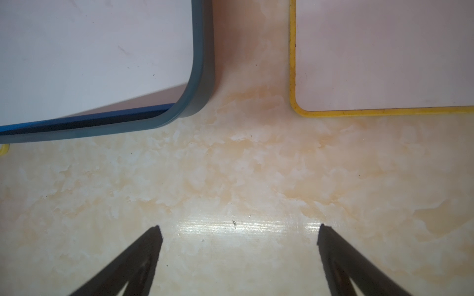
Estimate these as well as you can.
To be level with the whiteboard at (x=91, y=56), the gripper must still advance 17.1 cm.
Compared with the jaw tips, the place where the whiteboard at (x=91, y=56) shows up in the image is higher.
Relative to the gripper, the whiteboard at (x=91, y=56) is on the left.
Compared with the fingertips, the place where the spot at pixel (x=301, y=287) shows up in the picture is lower.
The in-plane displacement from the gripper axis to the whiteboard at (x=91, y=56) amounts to 18.7 cm to the left and 8.8 cm up.
